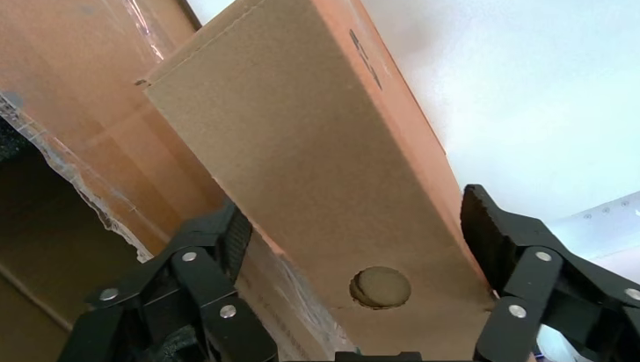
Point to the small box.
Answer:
[304,167]

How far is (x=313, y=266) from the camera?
133mm

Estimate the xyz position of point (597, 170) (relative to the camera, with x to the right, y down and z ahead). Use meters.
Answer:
(0.272, -0.011, 0.368)

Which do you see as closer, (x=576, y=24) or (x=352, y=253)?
(x=352, y=253)

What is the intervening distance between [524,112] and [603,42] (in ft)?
0.259

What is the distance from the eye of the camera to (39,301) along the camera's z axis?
38.6 cm

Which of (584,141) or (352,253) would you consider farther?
(584,141)

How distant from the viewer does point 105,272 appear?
447 millimetres

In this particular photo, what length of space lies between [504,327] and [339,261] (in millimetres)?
59

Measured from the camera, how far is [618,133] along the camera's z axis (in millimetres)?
348

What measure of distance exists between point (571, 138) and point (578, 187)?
0.192 feet

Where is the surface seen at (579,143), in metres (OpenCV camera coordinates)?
(0.245, -0.035, 0.355)

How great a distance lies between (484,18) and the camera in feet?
0.997

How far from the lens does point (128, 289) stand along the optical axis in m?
0.101

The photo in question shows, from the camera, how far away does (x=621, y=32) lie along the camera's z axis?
304mm

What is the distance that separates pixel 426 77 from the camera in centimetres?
33.1

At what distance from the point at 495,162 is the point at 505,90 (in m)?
0.072
